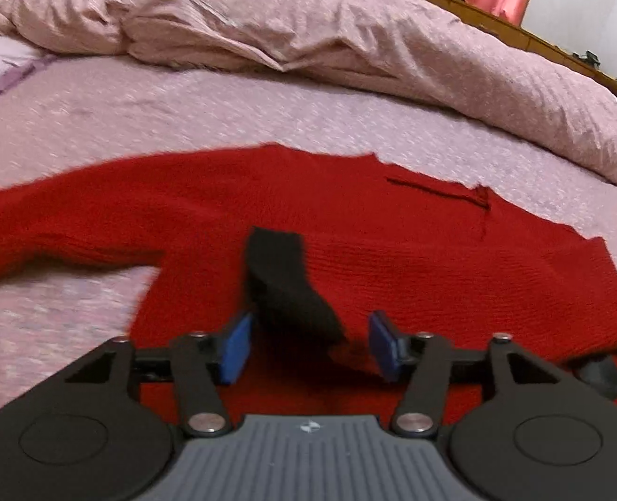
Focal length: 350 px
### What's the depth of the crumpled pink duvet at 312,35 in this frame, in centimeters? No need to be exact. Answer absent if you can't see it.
about 50 centimetres

